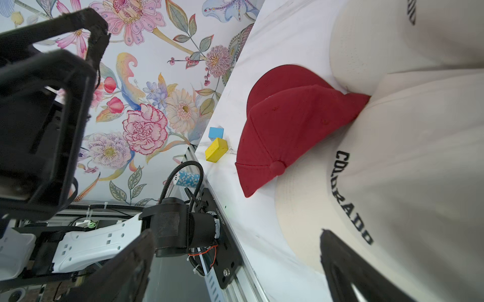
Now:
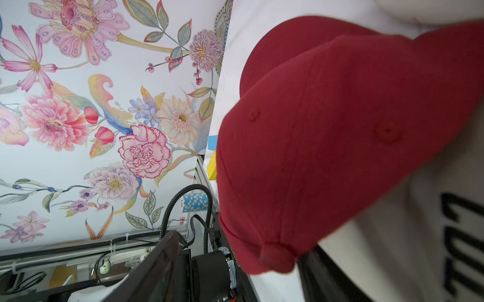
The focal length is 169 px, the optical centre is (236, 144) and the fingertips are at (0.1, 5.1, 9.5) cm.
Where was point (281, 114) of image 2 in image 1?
[289, 111]
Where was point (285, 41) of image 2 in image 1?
[286, 77]
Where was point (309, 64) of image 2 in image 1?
[302, 93]
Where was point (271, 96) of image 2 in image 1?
[284, 103]
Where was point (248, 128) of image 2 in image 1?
[271, 113]
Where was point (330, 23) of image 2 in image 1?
[312, 75]
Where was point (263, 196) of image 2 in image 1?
[277, 141]
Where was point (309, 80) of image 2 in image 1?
[301, 100]
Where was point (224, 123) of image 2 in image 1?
[256, 109]
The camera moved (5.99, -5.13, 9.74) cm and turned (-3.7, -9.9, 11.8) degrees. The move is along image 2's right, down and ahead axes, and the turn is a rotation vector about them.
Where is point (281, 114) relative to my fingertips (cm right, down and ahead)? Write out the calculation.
In image 1: (289, 111)
Lens distortion: small, but non-square pixels can throw off triangulation
Estimated depth ≈ 7.9 cm
Right of the camera = (x − centre x) × depth ÷ focal length = (281 − 236) × 7.9 ÷ 169 = 2.1 cm
Down from the camera = (y − centre y) × depth ÷ focal length = (114 − 144) × 7.9 ÷ 169 = -1.4 cm
From the fingertips = (right, down, depth) − fingertips = (2.1, -1.4, 7.9) − (0.1, 5.1, 9.5) = (2.0, -6.5, -1.6) cm
Between the fingers? no
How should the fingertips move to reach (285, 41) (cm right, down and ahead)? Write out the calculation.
In image 1: (286, 77)
Lens distortion: small, but non-square pixels can throw off triangulation
Estimated depth ≈ 16.9 cm
Right of the camera ≈ 4.9 cm
Down from the camera ≈ -9.6 cm
From the fingertips = (right, down, depth) − fingertips = (4.9, -9.6, 16.9) − (0.1, 5.1, 9.5) = (4.8, -14.7, 7.4) cm
Between the fingers? no
